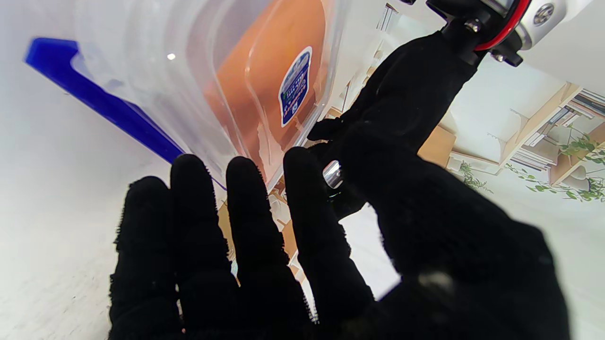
How much distance separates the camera from the spot at pixel (529, 211)?
A: 33.6 cm
B: 69.5 cm
Answer: B
What's the front-to-back distance from the spot at pixel (85, 125) to the spot at pixel (393, 61), relative to the camera?
A: 9.4 cm
B: 5.6 cm
Answer: B
Camera-wise, the spot at pixel (88, 67) or the spot at pixel (372, 224), which is closer?
A: the spot at pixel (372, 224)
B: the spot at pixel (88, 67)
Answer: B
How much distance separates the camera from the spot at pixel (389, 125)?
A: 8.5 cm
B: 17.4 cm
Answer: B
